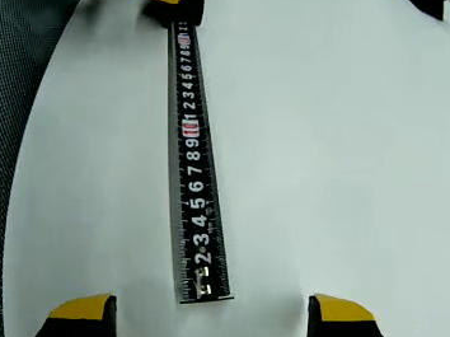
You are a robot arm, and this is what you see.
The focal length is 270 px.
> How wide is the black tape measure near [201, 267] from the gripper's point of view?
1.0 in
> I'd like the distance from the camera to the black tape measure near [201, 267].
5.1 in
